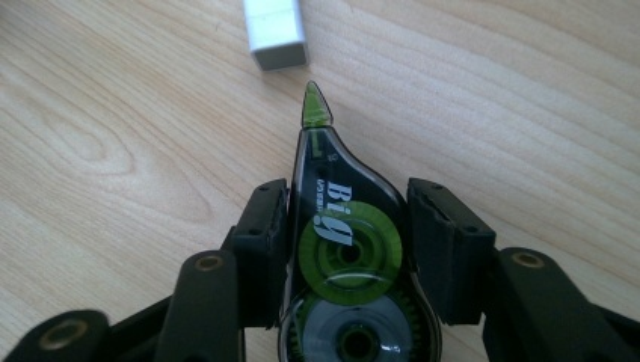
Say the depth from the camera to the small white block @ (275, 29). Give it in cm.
11.0
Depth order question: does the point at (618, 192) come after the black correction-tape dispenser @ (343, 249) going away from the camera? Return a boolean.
true
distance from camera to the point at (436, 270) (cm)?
7.4
